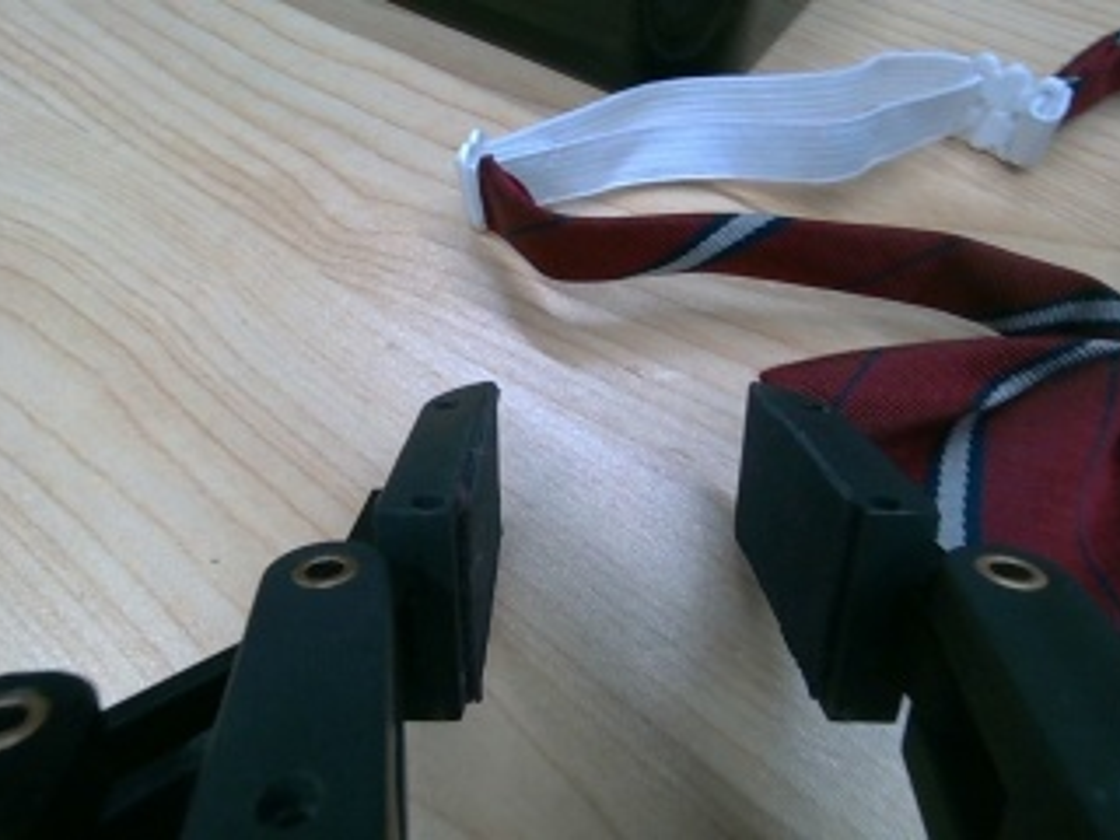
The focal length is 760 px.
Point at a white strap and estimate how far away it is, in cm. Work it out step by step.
Pixel: (803, 127)
Opposite edges: (458, 164), (1067, 97)
Span in the image = √((1067 − 458)² + (164 − 97)²) = 613 px
Real span ≈ 11.1 cm
Depth = focal length × real span / span in the image = 760 × 11.1 / 613 = 13.8 cm
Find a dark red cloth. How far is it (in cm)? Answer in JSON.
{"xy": [1093, 432], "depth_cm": 10.2}
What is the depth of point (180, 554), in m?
0.110
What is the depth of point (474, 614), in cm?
7.6
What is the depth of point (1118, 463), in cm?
10.4
